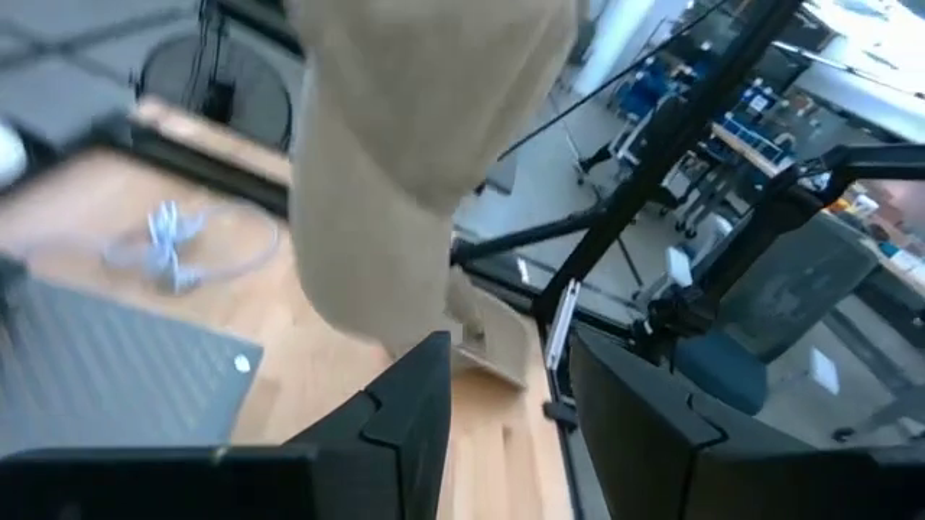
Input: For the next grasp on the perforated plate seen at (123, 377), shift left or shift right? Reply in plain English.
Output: Hmm, left.
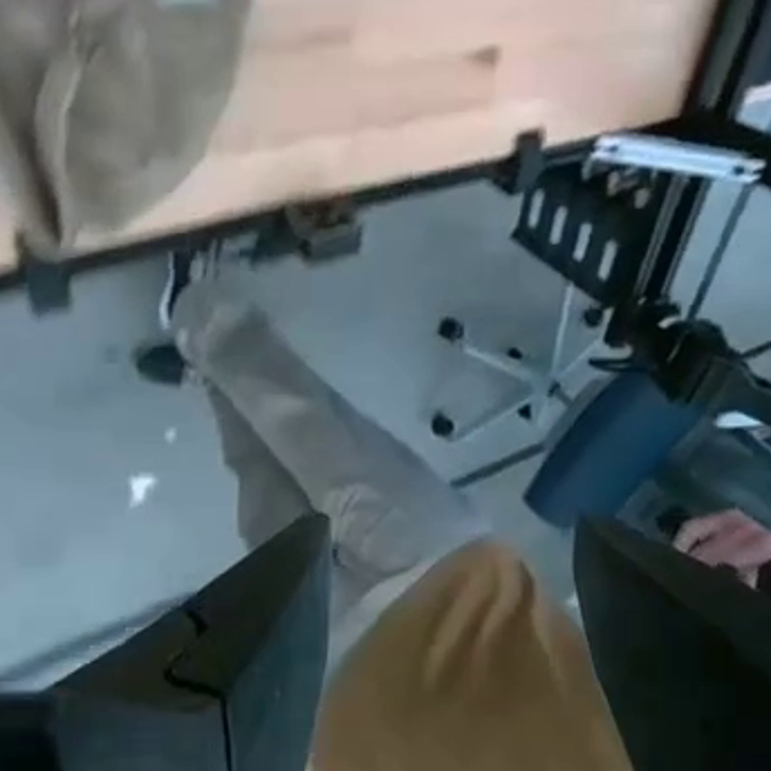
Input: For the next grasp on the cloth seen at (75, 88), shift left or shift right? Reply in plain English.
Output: Hmm, left.
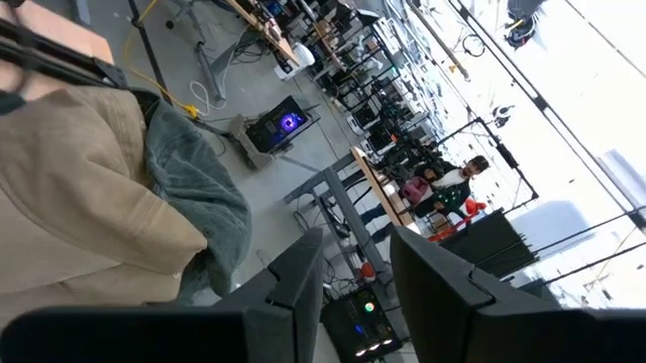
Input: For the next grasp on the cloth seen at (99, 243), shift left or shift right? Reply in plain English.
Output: Hmm, left.
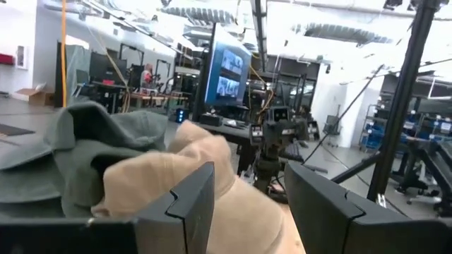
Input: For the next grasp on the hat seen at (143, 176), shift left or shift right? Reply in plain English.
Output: Hmm, left.
